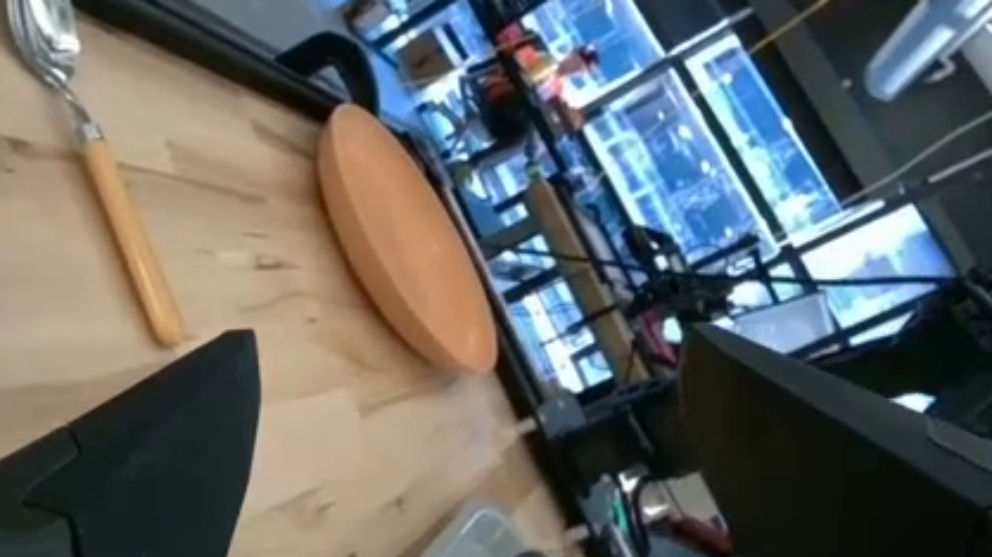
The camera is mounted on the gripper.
How far left or right of the fingertips is the spoon at <84, 126> (meters)? Answer in a sentence.
It's 0.153 metres left.
How much does the wrist need to advance for the fingertips to be even with the spoon at <84, 126> (meters)? Tell me briefly.
Around 0.243 metres forward.
